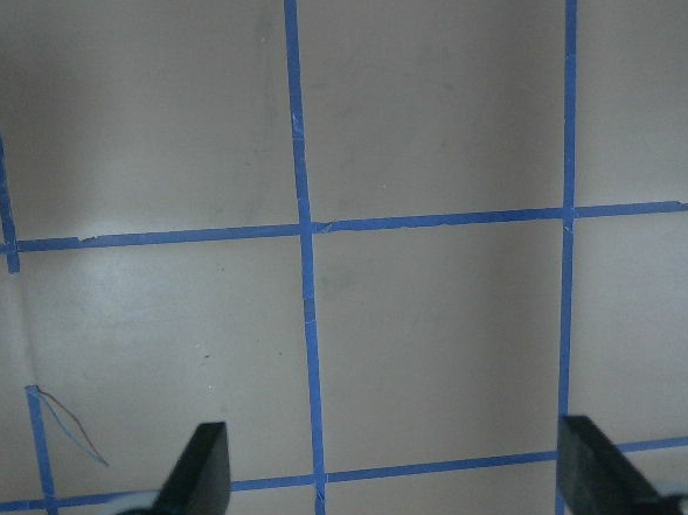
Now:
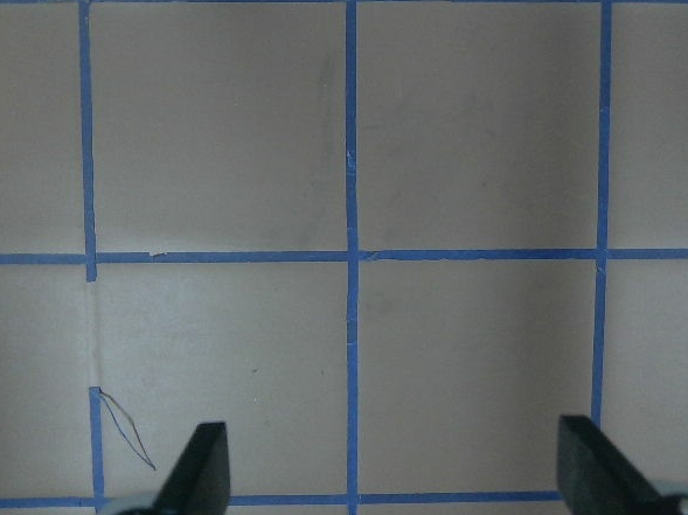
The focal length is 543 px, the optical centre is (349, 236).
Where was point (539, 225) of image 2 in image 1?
[503, 186]
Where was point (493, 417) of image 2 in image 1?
[461, 387]
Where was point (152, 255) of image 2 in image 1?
[81, 240]
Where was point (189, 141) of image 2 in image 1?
[112, 110]
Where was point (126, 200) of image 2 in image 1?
[45, 180]
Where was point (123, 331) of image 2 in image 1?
[56, 324]
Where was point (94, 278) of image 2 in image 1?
[17, 269]
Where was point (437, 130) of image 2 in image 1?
[390, 85]
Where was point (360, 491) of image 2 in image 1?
[327, 470]
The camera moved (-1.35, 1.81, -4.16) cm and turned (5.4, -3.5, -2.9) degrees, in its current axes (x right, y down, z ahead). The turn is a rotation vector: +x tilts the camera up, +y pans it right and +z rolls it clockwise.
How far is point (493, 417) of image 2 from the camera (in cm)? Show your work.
Match in image 1: (461, 387)
Lens distortion: small
Without the rotation = (461, 387) rotated by (-5.4, 3.5, 2.9) degrees = (491, 453)
Disparity in y = 453 − 417 = 36 px
Pixels from centre = 453 − 236 = 217 px
Depth = (focal length × move down − pixels from centre × move ahead) / disparity = (543 × 1.81 − 217 × (-4.16)) / 36 = (982.83 − (-902.72)) / 36 = 1885.55 / 36 = 52.4 cm
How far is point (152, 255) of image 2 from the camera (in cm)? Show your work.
Match in image 1: (81, 240)
Lens distortion: small
Without the rotation = (81, 240) rotated by (-5.4, 3.5, 2.9) degrees = (119, 278)
Disparity in x = 119 − 152 = -33 px
Pixels from centre = 119 − 349 = -230 px
Depth = (focal length × move right − pixels from centre × move ahead) / disparity = (543 × (-1.35) − (-230) × (-4.16)) / (-33) = (-733.05 − 956.8) / (-33) = -1689.85 / (-33) = 51.2 cm
